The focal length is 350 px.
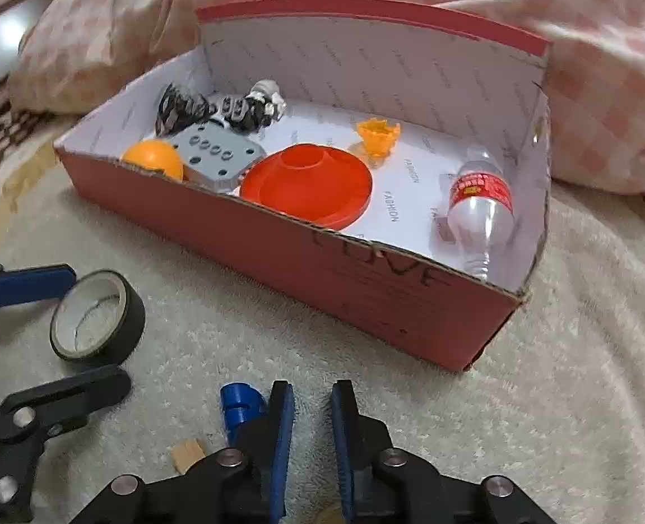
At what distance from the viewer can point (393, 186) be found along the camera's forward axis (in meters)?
0.18

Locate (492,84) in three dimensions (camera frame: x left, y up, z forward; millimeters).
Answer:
(-104, 112, 174)

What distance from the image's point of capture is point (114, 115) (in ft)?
0.70

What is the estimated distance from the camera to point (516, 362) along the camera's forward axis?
12.1cm

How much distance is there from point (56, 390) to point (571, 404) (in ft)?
0.65

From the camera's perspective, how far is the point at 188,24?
0.816ft

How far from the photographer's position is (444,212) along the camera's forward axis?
0.17m

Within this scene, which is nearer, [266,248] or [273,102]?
[266,248]

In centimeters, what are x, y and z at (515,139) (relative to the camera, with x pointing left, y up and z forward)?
(-12.5, 8.4, 19.1)

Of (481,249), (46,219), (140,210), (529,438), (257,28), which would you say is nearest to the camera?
(529,438)

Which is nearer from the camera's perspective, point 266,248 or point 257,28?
point 266,248

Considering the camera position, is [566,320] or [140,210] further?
[140,210]

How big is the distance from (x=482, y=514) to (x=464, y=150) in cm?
20.6

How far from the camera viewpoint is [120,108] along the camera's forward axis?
21.6cm

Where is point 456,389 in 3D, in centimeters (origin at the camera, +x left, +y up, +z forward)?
(-5.1, -4.7, 11.7)

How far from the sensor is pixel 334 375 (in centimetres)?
12.4

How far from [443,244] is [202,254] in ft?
0.38

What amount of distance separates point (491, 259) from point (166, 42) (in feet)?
1.15

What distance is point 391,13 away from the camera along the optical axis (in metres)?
0.17

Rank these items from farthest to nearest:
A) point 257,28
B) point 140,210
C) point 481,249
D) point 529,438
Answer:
point 257,28 > point 140,210 > point 481,249 > point 529,438

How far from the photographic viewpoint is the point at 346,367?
0.411 ft

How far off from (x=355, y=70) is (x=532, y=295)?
18.8 cm

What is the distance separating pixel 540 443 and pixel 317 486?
0.09 m
